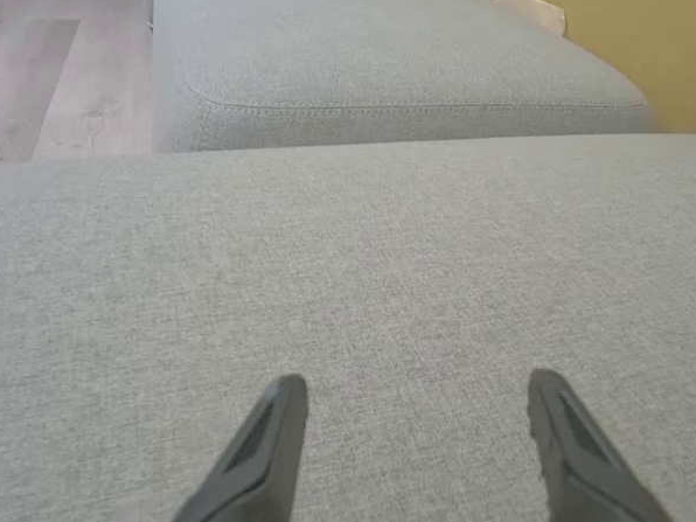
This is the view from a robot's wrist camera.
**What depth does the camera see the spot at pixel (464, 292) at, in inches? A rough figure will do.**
~9 in

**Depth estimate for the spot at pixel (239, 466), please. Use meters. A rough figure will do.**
~0.08 m

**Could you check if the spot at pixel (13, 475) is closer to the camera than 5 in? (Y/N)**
N

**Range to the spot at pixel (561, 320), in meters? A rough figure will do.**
~0.21 m

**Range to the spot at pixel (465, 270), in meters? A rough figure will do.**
~0.24 m

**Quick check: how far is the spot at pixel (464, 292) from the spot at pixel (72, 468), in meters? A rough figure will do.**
~0.15 m

